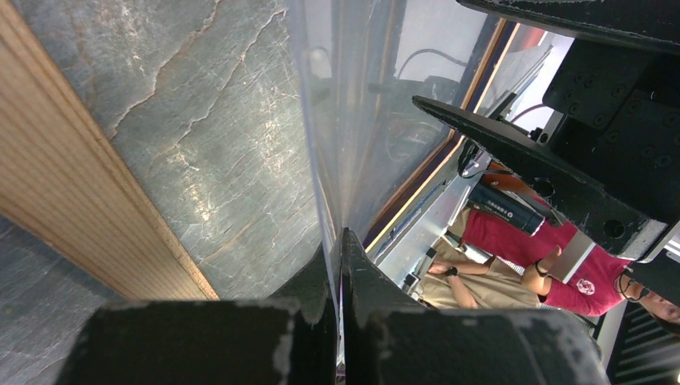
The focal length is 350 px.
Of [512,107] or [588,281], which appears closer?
[512,107]

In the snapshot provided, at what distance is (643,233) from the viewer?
138 mm

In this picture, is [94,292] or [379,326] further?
[94,292]

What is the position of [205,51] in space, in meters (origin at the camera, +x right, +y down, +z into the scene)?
(-0.044, -0.045, 0.109)

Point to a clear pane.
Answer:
(360, 120)

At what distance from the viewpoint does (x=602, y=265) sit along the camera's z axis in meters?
1.09

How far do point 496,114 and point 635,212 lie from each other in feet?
1.70

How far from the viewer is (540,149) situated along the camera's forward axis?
0.573ft

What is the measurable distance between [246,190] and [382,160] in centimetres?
15.0

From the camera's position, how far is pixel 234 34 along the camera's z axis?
0.11m

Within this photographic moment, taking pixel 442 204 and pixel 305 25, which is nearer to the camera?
pixel 305 25

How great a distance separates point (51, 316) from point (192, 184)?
64mm

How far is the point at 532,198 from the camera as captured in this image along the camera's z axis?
104.3cm

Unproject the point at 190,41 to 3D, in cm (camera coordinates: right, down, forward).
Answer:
(-4.7, -4.6, 10.3)

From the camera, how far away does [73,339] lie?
132 mm

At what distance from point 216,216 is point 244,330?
0.14 m

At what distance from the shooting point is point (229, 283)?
20.4 cm

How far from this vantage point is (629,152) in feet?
0.52
